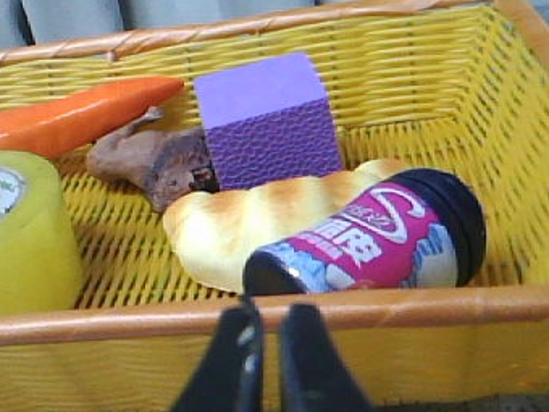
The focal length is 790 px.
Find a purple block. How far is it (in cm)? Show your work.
Location: (262, 117)
Endpoints: (205, 137), (329, 109)
Size in the image = √((329 - 205)² + (137 - 109)²) = 127 px
Real size ≈ 5.8 cm
Depth = focal length · real size / size in the image = 790 · 5.8 / 127 = 36.1 cm
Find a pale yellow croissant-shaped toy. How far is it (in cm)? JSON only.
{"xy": [255, 222], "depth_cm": 31.4}
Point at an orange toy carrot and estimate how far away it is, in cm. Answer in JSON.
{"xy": [54, 115], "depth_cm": 44.8}
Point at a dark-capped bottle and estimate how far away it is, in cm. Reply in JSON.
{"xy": [372, 236], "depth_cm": 26.9}
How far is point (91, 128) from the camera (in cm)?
45.1
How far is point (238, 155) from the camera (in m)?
0.363
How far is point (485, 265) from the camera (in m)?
0.323
